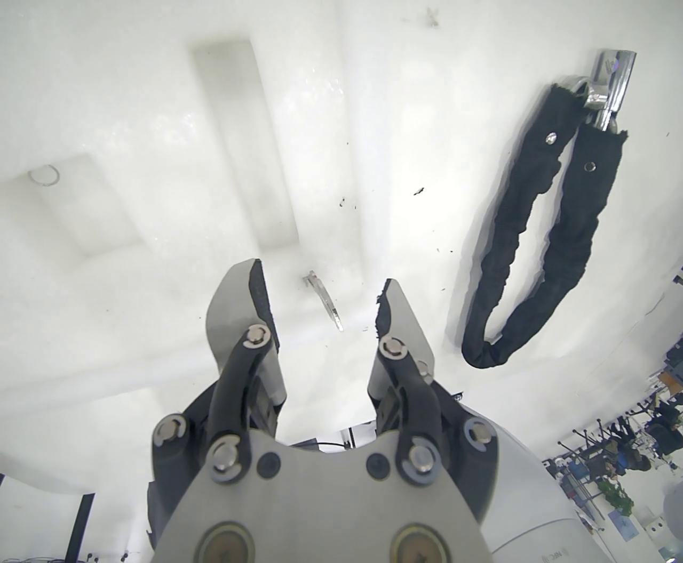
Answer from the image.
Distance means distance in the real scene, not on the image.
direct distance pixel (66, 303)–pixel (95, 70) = 11 cm
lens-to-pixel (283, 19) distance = 9 cm
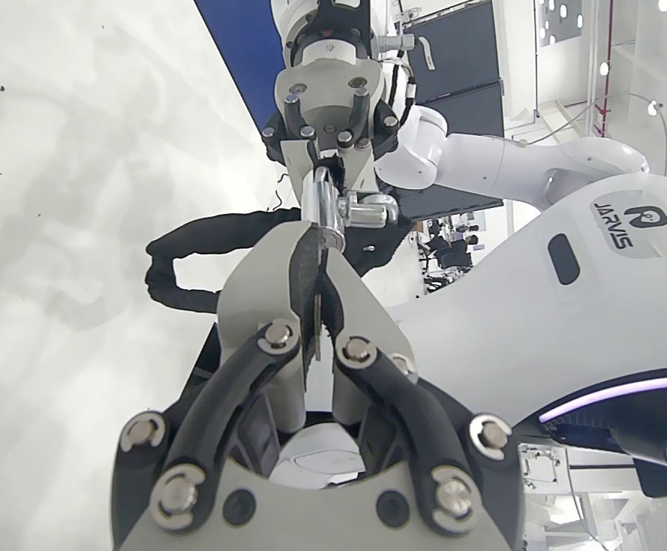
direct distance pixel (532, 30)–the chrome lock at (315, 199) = 689 cm
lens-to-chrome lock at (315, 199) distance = 17 cm
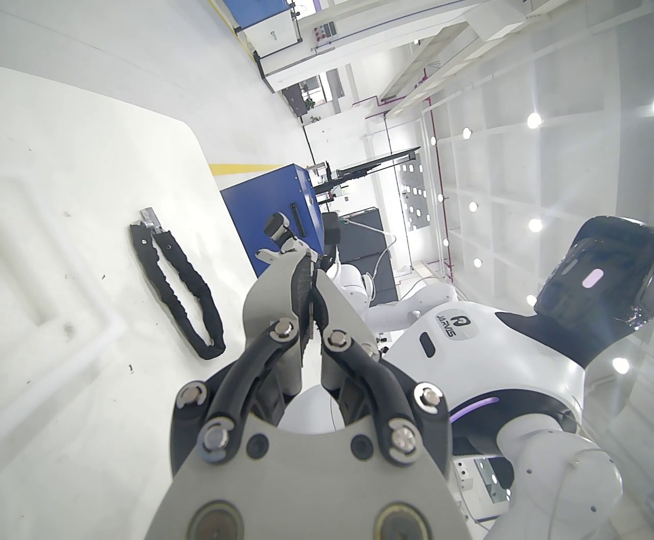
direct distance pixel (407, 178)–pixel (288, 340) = 724 cm
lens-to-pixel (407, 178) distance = 638 cm
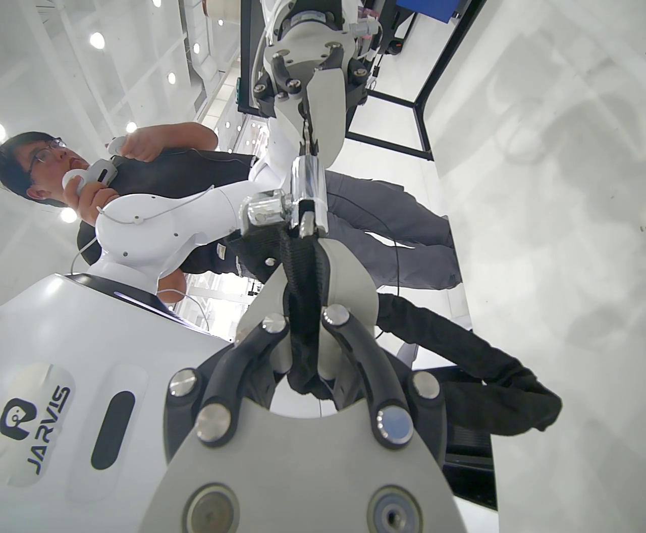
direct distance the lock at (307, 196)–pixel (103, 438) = 29 cm
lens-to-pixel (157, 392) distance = 25 cm
